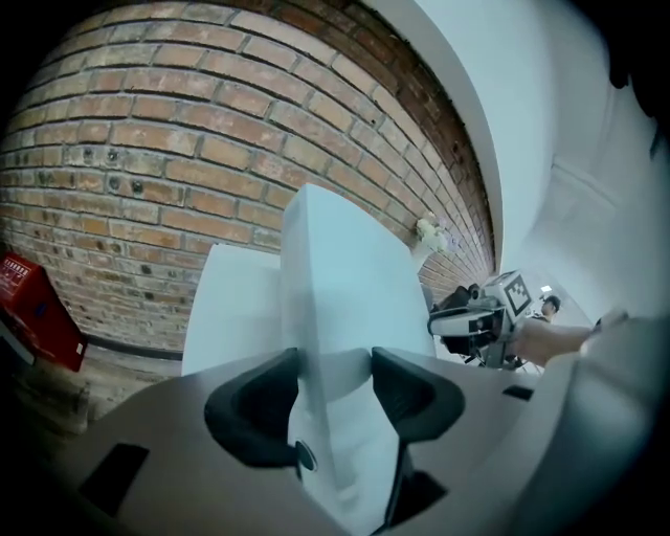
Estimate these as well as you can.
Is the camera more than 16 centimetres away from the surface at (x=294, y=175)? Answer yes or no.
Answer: Yes.
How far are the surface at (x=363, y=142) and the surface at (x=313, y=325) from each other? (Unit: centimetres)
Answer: 45.7 centimetres.
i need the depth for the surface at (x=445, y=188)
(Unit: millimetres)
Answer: 555 millimetres.
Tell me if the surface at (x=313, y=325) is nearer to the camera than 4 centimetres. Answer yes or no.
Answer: No.
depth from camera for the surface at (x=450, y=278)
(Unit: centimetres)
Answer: 124.1 centimetres.
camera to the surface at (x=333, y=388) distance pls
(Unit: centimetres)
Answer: 8.0 centimetres.
